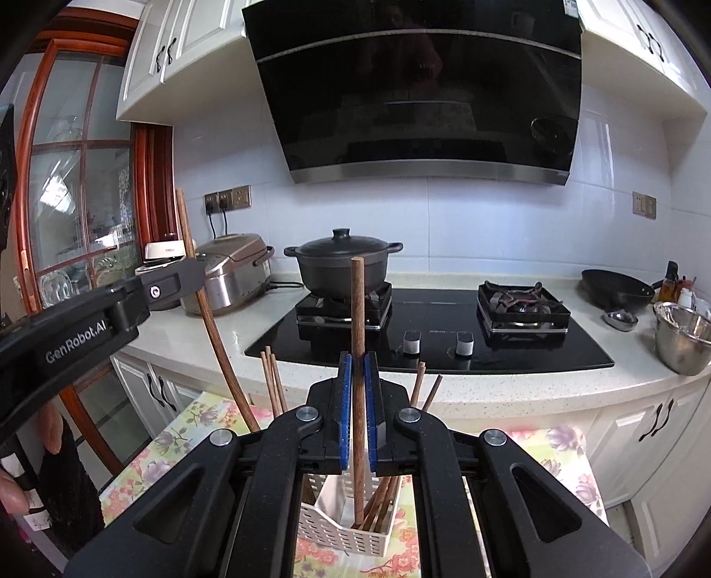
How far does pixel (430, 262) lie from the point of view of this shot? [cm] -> 91.1
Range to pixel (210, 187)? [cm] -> 101.3
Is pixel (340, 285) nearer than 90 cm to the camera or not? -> Yes
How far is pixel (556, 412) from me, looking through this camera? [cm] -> 34.3
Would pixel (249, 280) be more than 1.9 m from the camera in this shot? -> No
